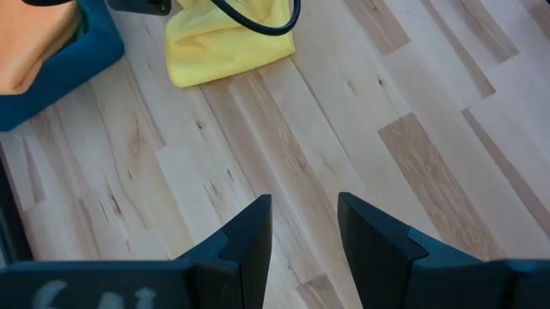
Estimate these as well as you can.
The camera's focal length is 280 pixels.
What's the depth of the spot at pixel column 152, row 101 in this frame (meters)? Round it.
Maybe 0.38m.
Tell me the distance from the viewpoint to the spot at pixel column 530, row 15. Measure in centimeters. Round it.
I'd say 31cm.
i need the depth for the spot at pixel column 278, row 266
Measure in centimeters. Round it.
It's 33cm away.
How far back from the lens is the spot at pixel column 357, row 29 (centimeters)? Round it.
The depth is 34cm.
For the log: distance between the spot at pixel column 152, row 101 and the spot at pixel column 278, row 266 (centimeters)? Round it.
Straight line: 28cm.
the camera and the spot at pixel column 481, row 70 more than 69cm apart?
no
